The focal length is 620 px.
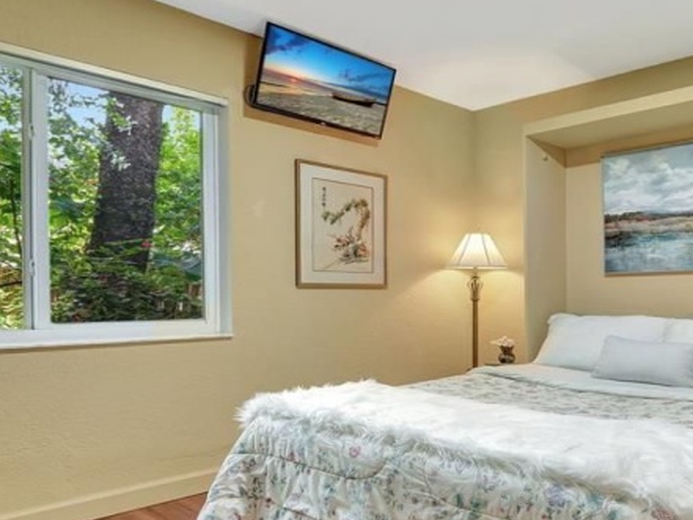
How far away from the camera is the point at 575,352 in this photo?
3.05 m

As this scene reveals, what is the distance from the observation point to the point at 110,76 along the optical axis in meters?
3.09

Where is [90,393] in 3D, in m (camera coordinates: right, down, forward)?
(-1.05, 0.58, 2.91)

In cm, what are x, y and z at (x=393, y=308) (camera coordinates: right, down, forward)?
(32, 31, 390)

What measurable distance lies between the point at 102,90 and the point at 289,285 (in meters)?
1.24

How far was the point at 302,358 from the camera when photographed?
3.51 metres

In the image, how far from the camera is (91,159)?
3097 millimetres

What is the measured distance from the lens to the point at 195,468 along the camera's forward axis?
3185 millimetres

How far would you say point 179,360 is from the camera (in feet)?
10.3

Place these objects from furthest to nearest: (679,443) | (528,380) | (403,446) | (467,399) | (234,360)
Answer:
(234,360), (528,380), (467,399), (403,446), (679,443)

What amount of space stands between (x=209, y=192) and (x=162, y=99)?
0.48 meters

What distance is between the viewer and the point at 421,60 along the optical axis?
3.57m

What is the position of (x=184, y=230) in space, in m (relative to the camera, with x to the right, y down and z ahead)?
(-0.76, -0.14, 3.32)

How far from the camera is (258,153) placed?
11.2ft

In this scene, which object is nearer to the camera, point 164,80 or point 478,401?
point 478,401

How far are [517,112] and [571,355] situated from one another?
6.04 ft

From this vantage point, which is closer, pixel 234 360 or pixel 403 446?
pixel 403 446

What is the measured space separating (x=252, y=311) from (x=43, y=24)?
1.50m

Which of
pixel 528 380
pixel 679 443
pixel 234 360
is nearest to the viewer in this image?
pixel 679 443

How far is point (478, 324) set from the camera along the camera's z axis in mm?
4242

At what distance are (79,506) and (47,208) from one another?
126 cm

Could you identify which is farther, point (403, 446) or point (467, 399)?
point (467, 399)

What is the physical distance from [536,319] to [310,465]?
195 centimetres
